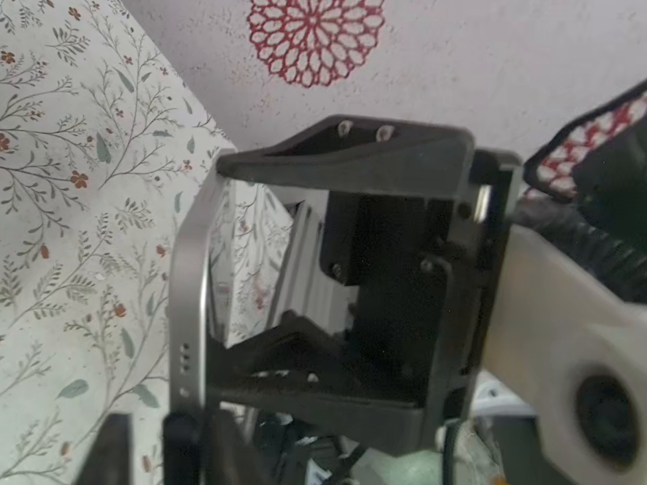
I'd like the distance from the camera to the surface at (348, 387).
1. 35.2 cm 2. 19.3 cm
2.
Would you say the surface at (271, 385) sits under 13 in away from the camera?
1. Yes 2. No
1.
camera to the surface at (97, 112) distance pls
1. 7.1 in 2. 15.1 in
2.
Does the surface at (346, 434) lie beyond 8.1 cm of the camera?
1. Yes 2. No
1.
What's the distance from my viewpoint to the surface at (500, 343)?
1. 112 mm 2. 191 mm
2.
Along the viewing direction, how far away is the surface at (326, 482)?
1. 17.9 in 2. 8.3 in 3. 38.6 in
1.
